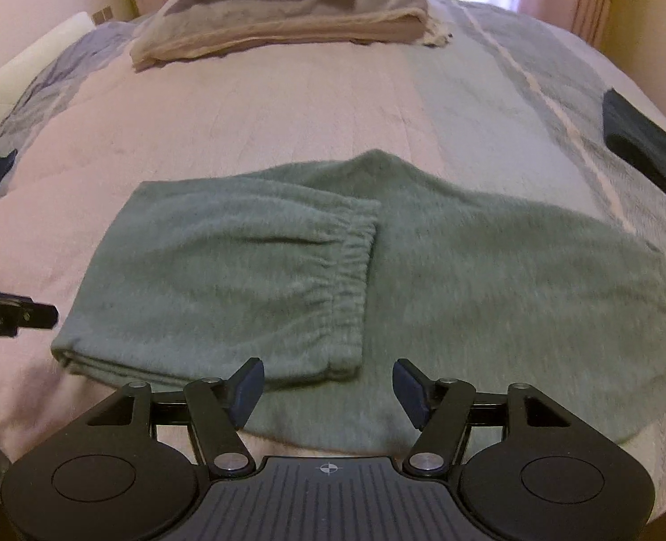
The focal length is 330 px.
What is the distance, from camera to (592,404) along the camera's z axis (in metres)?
0.161

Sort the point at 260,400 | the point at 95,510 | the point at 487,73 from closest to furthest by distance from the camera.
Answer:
the point at 95,510, the point at 260,400, the point at 487,73

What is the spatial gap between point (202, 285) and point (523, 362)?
8.97 inches

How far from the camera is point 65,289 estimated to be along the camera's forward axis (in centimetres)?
24.1

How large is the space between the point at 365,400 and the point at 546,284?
0.526ft

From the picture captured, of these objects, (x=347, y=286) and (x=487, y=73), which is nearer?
(x=347, y=286)

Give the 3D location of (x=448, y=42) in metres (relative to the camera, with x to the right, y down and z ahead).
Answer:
(0.245, -0.487, 0.555)

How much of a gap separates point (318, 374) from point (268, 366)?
0.101 feet

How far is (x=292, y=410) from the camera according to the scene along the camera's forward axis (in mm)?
183

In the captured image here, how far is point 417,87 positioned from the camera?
0.415 meters

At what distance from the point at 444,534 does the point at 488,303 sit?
0.191 metres

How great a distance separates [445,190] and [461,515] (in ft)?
0.823

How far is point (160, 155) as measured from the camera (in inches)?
13.89

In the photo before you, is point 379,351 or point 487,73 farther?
point 487,73

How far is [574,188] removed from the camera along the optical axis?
29.5 cm

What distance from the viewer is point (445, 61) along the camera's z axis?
1.583 feet

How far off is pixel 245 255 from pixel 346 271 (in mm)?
74

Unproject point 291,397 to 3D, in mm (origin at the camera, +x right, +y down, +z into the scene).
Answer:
(-25, 75, 187)

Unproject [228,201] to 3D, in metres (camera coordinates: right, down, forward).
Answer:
(-0.086, -0.058, 0.264)

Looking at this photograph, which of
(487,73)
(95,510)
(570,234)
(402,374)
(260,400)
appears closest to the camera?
(95,510)

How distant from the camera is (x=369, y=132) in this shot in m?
0.345

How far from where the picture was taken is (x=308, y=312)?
0.690ft

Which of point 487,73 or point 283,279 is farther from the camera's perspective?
point 487,73
